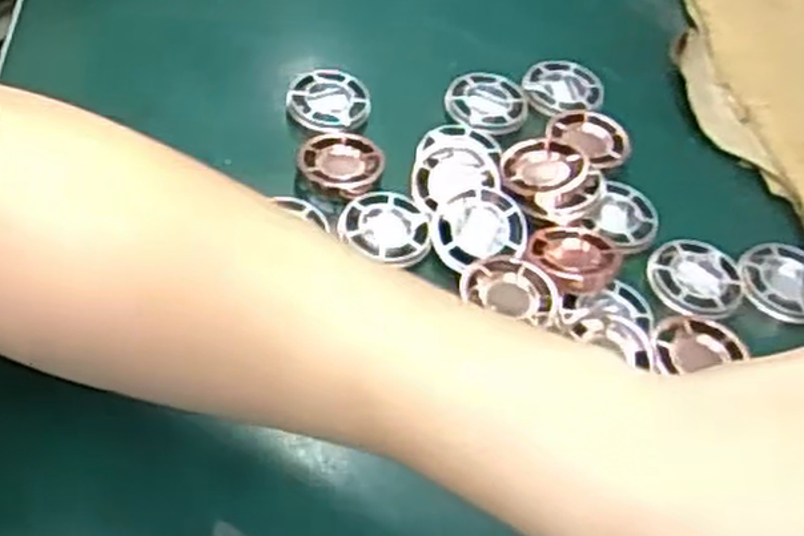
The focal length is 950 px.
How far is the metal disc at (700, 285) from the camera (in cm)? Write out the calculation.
Edge pixels: (647, 281), (741, 282)
True span ≈ 4.0 cm
Span in pixels = sqrt((741 - 647)^2 + (282 - 281)^2) = 94 px
Depth = focal length * true span / span in pixels = 950 * 4.0 / 94 = 40.4 cm
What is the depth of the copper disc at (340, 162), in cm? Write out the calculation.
Edge pixels: (296, 165), (384, 165)
True span ≈ 4.0 cm
Span in pixels = 384 - 296 = 88 px
Depth = focal length * true span / span in pixels = 950 * 4.0 / 88 = 43.2 cm
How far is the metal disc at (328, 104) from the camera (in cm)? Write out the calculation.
Edge pixels: (285, 101), (370, 101)
True span ≈ 4.2 cm
Span in pixels = 370 - 285 = 85 px
Depth = focal length * true span / span in pixels = 950 * 4.2 / 85 = 46.9 cm
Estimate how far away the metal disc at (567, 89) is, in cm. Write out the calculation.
Edge pixels: (521, 88), (603, 88)
True span ≈ 4.1 cm
Span in pixels = 603 - 521 = 82 px
Depth = focal length * true span / span in pixels = 950 * 4.1 / 82 = 47.5 cm
